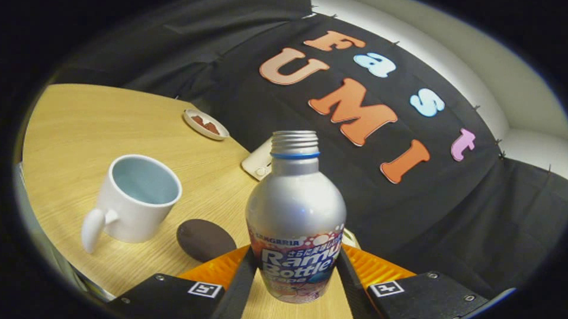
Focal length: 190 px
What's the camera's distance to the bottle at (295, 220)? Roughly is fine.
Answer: Its depth is about 0.10 metres.
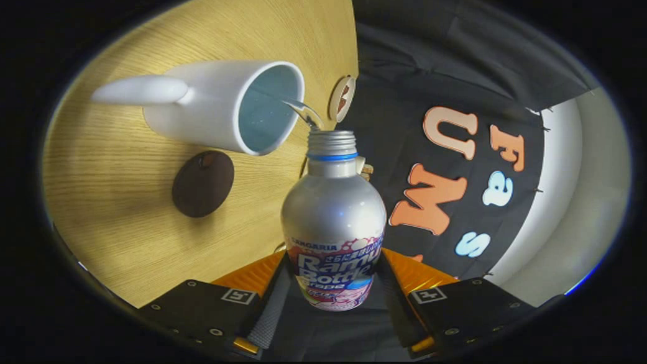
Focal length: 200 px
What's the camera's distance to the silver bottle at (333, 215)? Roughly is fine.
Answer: Its depth is about 0.10 metres.
